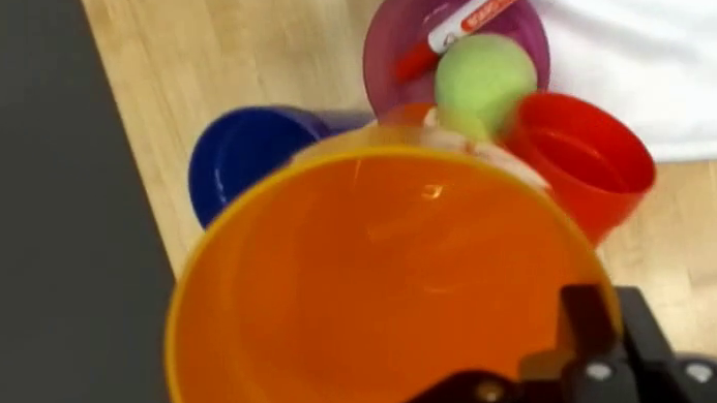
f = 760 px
The orange cup at column 367, row 290 closer than 53 cm to the lens?
[1] Yes
[2] No
Answer: [1]
Determine whether the surface at column 294, row 308 is located at a distance greater than 10 cm from the camera.
[1] Yes
[2] No
Answer: [1]
distance camera the surface at column 556, row 21
[1] 6.4 cm
[2] 12.6 cm
[3] 49.3 cm
[4] 25.0 cm
Answer: [3]
